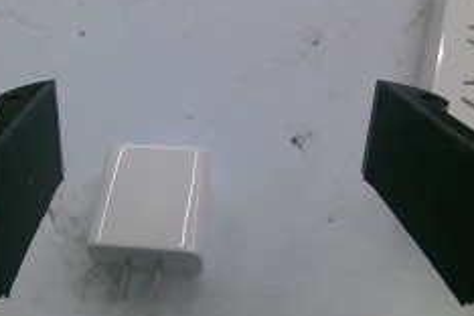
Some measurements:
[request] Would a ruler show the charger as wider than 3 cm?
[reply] Yes.
